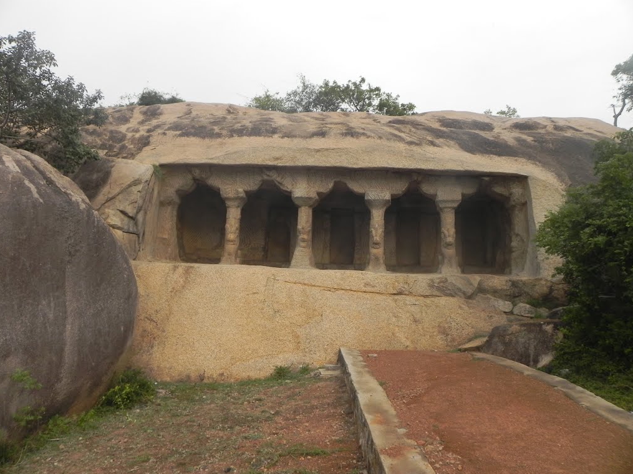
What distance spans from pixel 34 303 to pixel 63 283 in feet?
1.59

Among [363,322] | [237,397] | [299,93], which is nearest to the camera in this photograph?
[237,397]

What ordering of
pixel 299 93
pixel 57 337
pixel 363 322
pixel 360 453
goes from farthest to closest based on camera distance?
pixel 299 93, pixel 363 322, pixel 57 337, pixel 360 453

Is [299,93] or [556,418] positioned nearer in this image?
[556,418]

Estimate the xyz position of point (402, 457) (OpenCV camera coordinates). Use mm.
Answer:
(578, 1483, 3004)

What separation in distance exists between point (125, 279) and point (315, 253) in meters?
7.49

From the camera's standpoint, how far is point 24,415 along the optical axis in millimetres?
4582

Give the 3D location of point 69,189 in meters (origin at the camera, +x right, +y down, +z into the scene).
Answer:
(-3.26, -0.63, 5.89)

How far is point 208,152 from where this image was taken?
1136cm

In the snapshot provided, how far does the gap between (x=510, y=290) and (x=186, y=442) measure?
7489 millimetres

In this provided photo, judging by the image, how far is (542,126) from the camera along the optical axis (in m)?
13.0

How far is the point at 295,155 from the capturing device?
11.0 metres

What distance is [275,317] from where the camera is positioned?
27.3 ft

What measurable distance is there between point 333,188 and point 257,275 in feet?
11.6

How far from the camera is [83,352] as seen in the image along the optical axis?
5460 millimetres

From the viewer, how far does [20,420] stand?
14.7 ft

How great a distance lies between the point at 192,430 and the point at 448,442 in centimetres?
285

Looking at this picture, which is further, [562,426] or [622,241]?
[622,241]

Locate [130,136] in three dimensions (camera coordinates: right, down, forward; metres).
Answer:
(-5.05, -2.72, 12.09)

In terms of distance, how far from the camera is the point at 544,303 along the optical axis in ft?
31.0

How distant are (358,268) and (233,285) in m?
5.22

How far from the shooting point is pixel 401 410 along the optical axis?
13.6 ft
